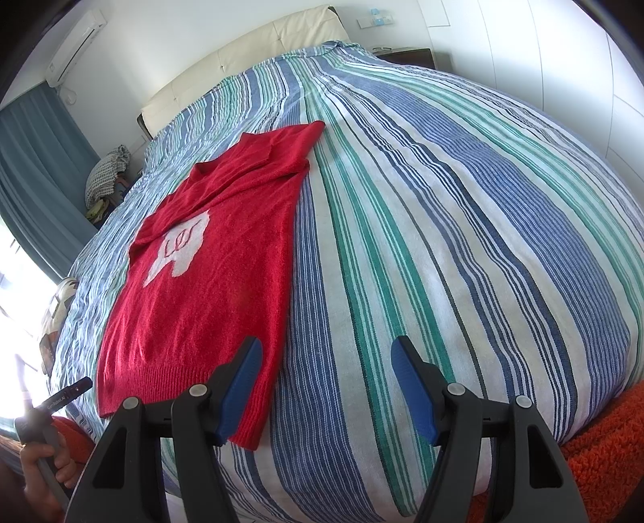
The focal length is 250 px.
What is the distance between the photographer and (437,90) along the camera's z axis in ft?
0.956

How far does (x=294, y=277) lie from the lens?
0.186 meters

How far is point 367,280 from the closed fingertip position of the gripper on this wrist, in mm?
55

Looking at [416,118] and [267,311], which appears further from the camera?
[416,118]

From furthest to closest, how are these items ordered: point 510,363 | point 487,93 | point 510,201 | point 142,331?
point 487,93 → point 142,331 → point 510,201 → point 510,363

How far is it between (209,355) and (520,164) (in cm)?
31.3

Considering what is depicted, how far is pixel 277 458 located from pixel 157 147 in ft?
6.466

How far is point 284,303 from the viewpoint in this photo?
16.8 centimetres

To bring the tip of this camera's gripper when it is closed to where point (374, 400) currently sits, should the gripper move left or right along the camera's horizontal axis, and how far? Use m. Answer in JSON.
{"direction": "right", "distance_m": 0.025}

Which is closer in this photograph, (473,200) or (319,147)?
(473,200)

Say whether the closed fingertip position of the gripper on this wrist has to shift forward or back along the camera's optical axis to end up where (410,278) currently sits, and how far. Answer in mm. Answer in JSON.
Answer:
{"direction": "forward", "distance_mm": 22}

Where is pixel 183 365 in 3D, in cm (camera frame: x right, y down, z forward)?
(-11.3, 7.1, 16.5)

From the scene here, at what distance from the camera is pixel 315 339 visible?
152mm

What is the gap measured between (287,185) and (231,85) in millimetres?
1471

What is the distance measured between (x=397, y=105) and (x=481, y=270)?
0.305 m

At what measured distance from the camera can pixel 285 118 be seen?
18.29 inches

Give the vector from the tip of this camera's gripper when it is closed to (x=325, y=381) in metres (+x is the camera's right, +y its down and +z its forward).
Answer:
(-0.001, 0.024, 0.006)

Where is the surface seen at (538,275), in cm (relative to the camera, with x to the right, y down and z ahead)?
(13.2, -0.1, 11.2)

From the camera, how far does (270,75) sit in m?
1.016

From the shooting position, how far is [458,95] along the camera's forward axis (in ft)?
0.859

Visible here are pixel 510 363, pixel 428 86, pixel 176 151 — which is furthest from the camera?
pixel 176 151

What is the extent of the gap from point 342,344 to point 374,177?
0.163m

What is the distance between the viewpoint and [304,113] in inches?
17.27

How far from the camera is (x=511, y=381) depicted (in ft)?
0.300

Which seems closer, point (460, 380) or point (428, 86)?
point (460, 380)

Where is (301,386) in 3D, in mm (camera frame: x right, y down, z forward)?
(-14, 65, 137)

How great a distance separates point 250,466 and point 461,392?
0.137 m
